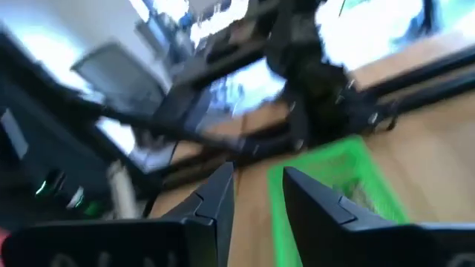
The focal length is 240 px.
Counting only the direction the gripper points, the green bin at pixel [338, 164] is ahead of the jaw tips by 16.6 cm.
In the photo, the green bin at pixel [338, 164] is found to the right of the gripper.
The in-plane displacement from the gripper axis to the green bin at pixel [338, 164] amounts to 10.7 cm to the right and 8.2 cm down.
